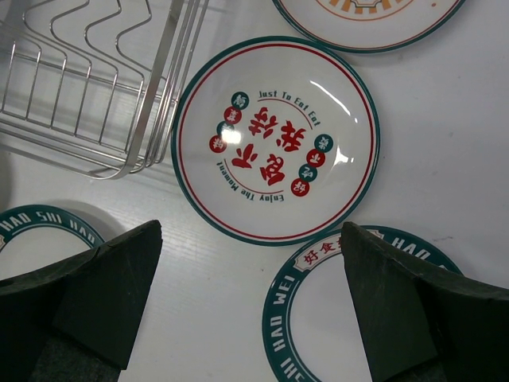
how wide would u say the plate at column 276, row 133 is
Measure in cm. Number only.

20.0

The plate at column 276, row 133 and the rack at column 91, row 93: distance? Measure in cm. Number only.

21.2

